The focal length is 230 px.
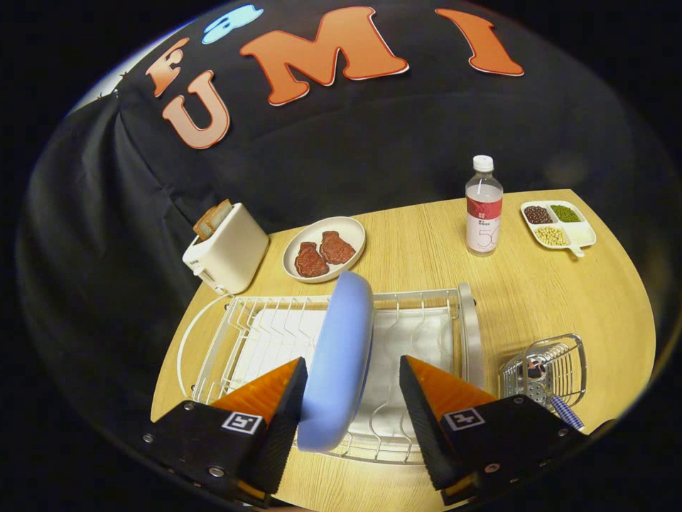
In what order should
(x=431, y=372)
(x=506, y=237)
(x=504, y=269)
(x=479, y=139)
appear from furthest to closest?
1. (x=479, y=139)
2. (x=506, y=237)
3. (x=504, y=269)
4. (x=431, y=372)

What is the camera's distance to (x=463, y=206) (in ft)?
1.533

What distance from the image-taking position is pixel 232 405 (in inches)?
3.03

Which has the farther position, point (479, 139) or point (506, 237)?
point (479, 139)

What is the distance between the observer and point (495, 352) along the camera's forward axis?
9.01 inches

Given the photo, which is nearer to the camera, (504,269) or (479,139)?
(504,269)

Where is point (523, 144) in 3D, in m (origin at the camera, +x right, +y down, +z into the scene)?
(0.439, -0.322, 0.367)

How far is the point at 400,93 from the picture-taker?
0.371 meters

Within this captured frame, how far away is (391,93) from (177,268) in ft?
3.306

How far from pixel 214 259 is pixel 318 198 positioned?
35.3 centimetres

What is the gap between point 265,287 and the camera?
49.6 cm

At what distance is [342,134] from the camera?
0.482 m

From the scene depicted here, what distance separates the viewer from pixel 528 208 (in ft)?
1.191

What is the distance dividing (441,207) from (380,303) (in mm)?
308

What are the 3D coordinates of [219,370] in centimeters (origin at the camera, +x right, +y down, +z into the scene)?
(-23.6, 24.6, 35.1)

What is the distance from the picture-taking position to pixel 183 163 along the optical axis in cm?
61.4

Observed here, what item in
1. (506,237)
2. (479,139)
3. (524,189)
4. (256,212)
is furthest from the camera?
(256,212)

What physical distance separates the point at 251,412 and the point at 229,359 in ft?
1.187

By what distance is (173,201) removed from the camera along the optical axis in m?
0.732

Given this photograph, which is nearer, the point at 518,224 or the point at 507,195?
the point at 518,224

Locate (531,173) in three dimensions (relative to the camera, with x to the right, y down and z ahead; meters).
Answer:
(0.491, -0.257, 0.415)

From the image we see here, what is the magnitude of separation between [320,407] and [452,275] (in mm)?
330

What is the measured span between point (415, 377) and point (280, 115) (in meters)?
0.626
